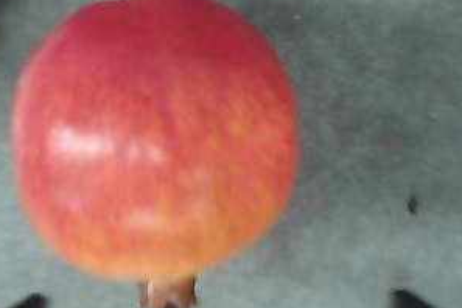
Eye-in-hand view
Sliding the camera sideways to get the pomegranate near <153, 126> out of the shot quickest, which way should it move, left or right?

Right

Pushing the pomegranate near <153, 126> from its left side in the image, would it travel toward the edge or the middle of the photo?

The middle

